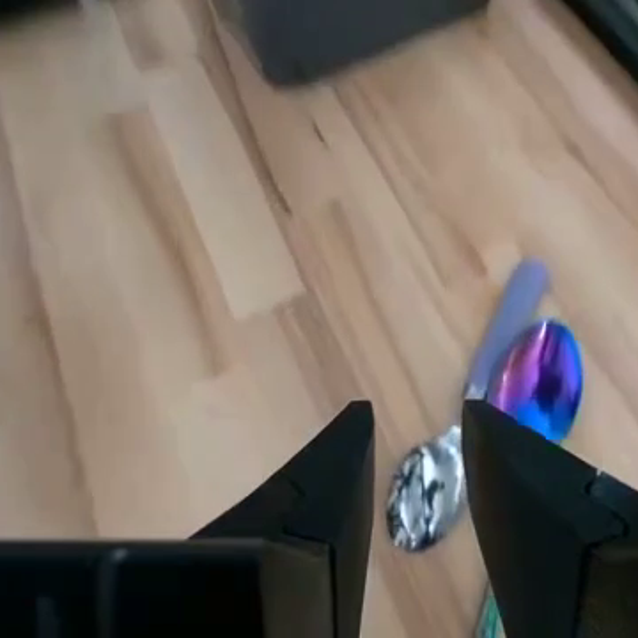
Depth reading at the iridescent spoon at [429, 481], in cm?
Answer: ~26.9 cm.
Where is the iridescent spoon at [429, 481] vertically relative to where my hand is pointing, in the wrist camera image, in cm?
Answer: Down by 10.8 cm.
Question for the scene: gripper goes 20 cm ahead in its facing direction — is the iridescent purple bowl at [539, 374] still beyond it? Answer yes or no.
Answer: No.
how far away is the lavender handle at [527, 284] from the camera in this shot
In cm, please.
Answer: ~31.1 cm.
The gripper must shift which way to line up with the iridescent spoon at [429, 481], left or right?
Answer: Right.
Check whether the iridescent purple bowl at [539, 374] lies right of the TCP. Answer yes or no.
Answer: Yes.
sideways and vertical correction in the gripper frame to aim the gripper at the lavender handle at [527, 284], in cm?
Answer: Right by 7.3 cm, down by 3.4 cm.
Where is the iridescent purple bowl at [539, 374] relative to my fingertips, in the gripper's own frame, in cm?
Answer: Right by 6.6 cm, down by 6.0 cm, forward by 14.5 cm.
